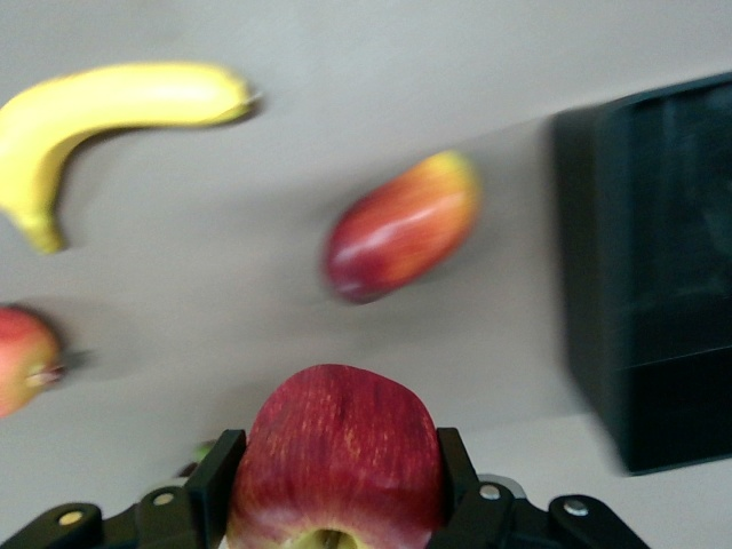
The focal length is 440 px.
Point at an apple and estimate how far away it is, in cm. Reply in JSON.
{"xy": [339, 471], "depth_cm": 11.9}
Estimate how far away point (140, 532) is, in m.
0.097
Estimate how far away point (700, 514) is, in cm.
44.8
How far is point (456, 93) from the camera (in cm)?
29.8
